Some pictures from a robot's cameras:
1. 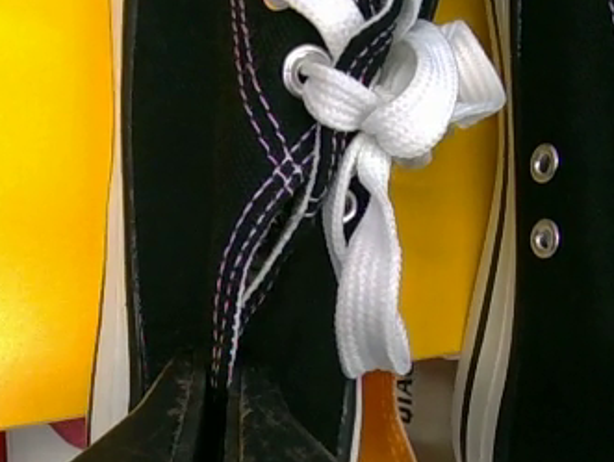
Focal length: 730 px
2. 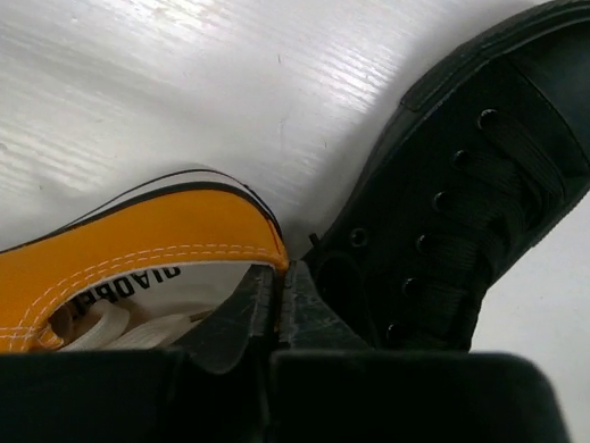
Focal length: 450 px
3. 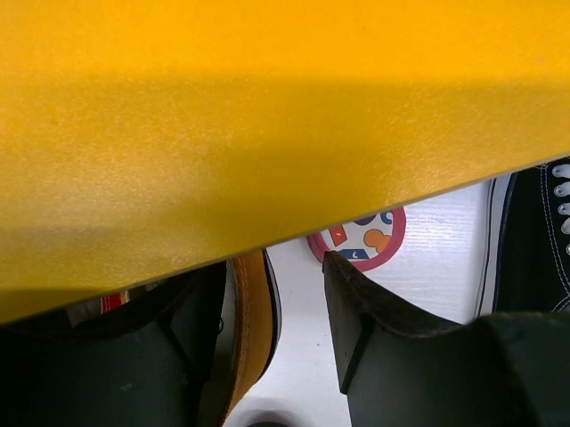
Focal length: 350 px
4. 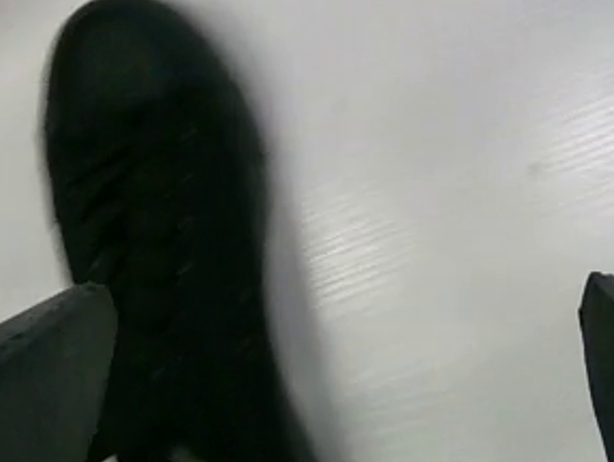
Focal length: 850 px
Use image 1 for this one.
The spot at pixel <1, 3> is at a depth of 182 mm.
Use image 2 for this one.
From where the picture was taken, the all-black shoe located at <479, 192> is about 158 mm away.
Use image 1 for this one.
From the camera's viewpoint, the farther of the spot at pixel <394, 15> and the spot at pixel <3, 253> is the spot at pixel <3, 253>.
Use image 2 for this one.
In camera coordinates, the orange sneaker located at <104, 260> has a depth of 164 mm.
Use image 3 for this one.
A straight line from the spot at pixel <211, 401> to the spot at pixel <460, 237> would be 275 mm long.
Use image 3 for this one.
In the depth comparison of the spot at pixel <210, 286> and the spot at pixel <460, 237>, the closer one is the spot at pixel <210, 286>.
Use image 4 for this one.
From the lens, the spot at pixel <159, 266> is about 308 mm away.
